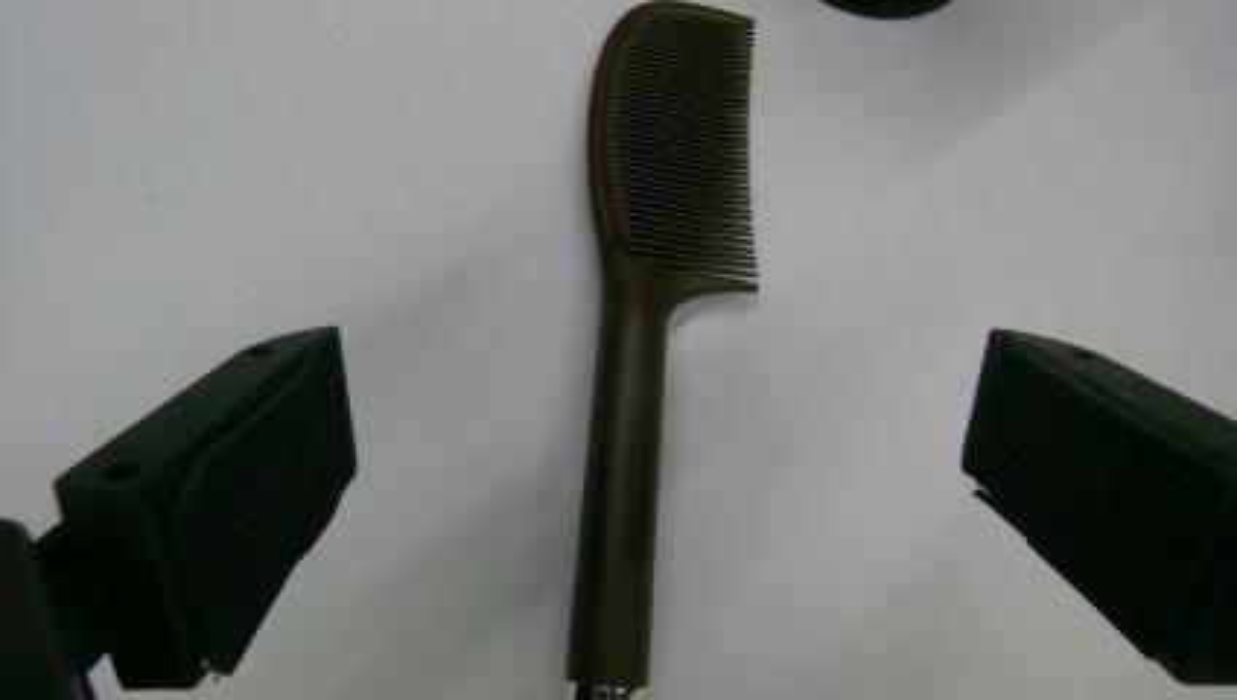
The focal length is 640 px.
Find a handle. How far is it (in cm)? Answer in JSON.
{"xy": [611, 605], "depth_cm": 14.3}
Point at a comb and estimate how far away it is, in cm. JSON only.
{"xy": [672, 83], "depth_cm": 20.5}
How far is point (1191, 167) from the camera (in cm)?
21.8
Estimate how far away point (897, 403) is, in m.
0.183
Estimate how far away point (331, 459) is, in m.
0.084
